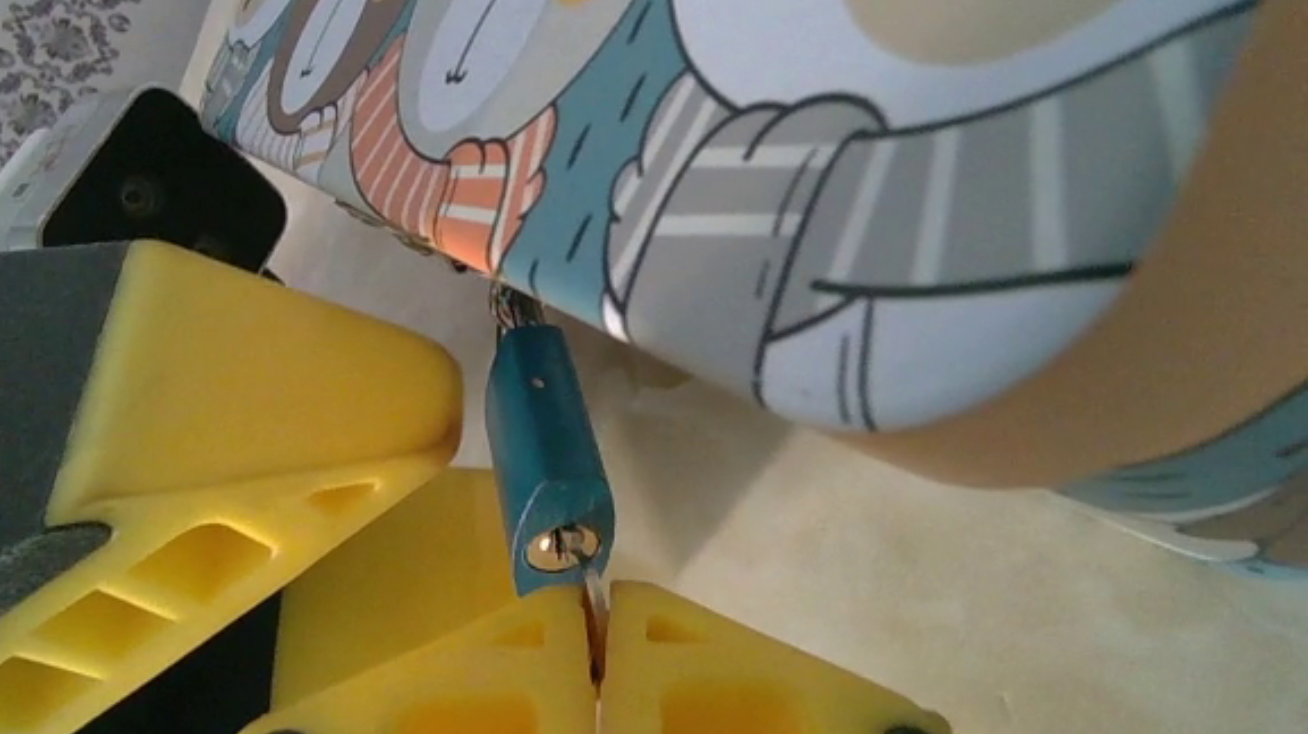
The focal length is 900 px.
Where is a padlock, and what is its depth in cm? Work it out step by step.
Pixel: (545, 433)
Endpoints: (492, 458), (594, 440)
Size in the image = √((594 - 492)² + (458 - 440)²) = 104 px
Real size ≈ 1.3 cm
Depth = focal length × real size / size in the image = 900 × 1.3 / 104 = 11.2 cm
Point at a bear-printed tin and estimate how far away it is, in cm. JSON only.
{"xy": [880, 62], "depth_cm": 4.6}
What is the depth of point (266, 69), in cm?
13.6
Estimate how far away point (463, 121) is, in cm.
8.0
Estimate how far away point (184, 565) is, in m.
0.09
